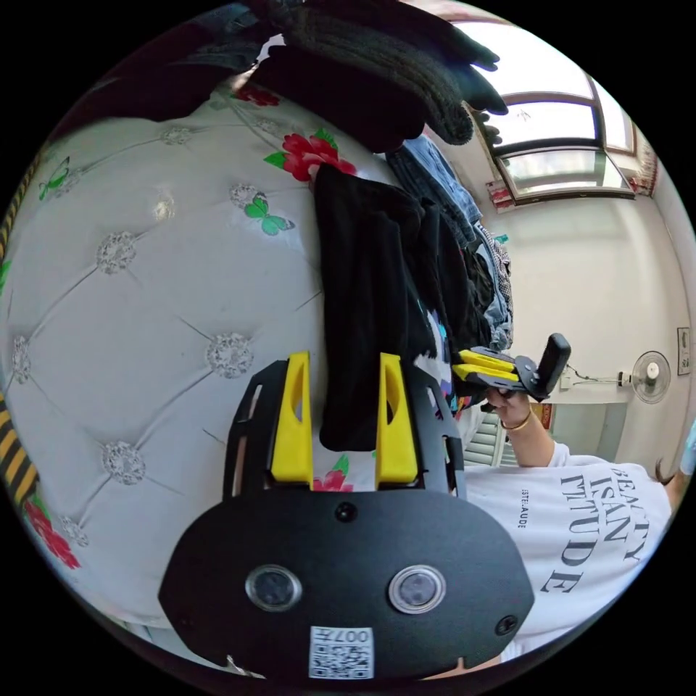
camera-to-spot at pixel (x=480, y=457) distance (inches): 64.3
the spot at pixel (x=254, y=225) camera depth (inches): 5.5
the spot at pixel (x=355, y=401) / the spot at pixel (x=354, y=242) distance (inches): 6.0
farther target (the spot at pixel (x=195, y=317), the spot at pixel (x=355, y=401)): spot at pixel (x=355, y=401)
